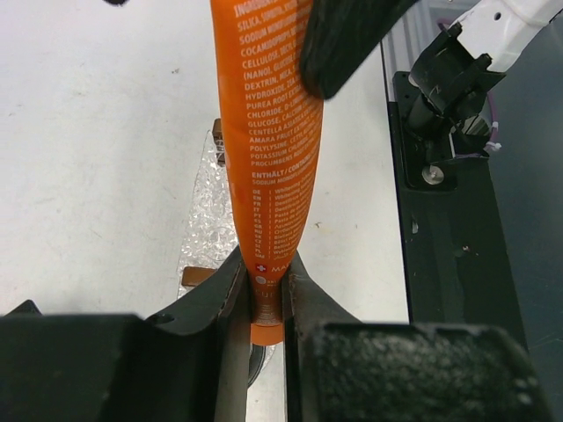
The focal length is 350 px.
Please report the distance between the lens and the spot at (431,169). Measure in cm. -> 46.9 cm
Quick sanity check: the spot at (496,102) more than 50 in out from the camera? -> no
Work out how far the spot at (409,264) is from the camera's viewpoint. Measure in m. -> 0.430 m
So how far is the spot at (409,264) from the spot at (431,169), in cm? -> 13.7 cm
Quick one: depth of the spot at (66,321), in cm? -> 3.4 cm
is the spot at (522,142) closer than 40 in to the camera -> yes
